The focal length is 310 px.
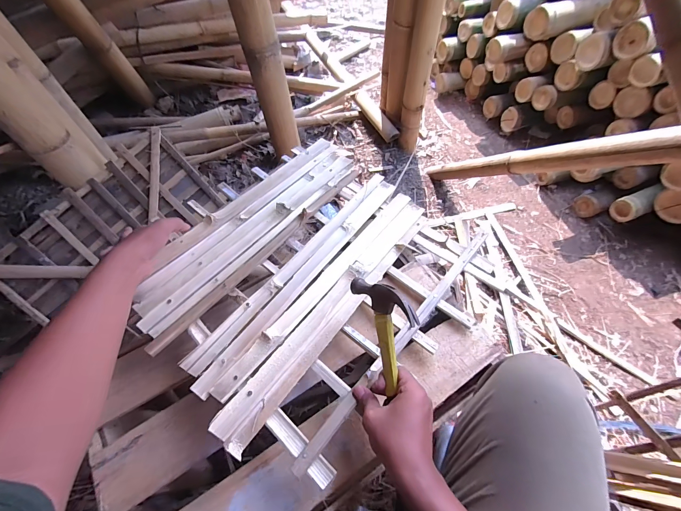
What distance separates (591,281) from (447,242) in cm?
68.4

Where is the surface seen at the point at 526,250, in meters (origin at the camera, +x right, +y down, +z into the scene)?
(0.610, -0.017, 1.015)

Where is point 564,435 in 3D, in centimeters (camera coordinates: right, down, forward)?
(24.9, 19.9, 34.4)

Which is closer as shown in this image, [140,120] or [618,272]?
[618,272]

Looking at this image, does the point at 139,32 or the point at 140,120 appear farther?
the point at 140,120

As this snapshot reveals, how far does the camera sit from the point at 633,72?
87.6 cm

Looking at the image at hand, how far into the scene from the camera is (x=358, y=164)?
121.2 centimetres

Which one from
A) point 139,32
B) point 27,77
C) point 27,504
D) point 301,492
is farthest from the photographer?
point 139,32

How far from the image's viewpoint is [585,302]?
93.3 centimetres

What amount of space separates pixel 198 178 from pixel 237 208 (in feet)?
1.014

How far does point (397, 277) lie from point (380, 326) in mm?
160

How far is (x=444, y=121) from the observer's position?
143.0 cm

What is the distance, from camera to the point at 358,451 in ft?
1.426

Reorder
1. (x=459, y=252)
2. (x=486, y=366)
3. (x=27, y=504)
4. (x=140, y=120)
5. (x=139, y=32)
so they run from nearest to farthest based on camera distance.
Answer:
1. (x=27, y=504)
2. (x=486, y=366)
3. (x=459, y=252)
4. (x=139, y=32)
5. (x=140, y=120)

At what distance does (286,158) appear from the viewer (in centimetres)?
70.0

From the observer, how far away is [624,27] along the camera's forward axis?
0.855 m

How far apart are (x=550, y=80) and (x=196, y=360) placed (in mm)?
1426

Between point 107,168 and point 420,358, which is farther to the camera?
point 107,168

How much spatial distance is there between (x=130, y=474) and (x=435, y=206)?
105.4 centimetres

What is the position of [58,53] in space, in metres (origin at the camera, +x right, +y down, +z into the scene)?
(-0.997, -0.715, 1.096)

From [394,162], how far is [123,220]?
0.909 metres

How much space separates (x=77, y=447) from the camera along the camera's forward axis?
289 millimetres

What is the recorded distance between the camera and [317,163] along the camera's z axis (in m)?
0.690
